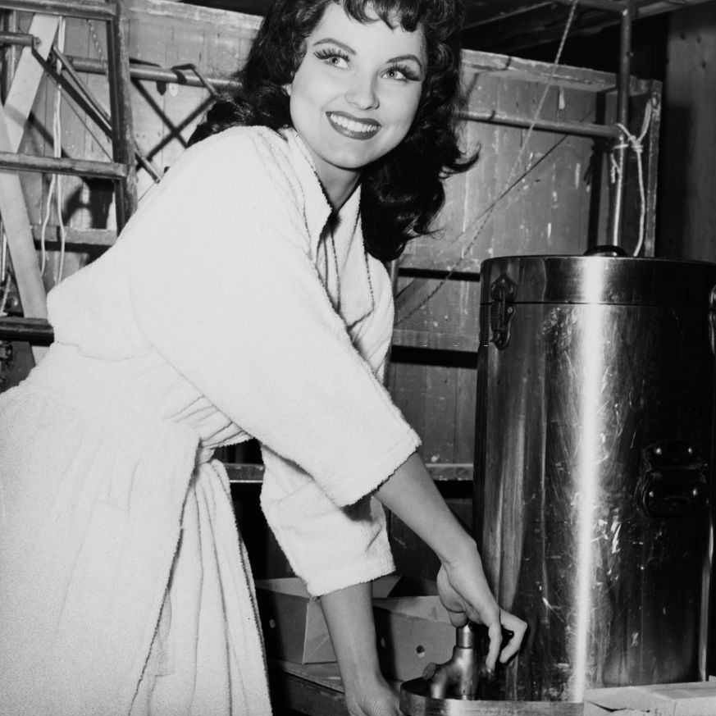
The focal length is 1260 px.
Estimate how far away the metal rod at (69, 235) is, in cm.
402.9
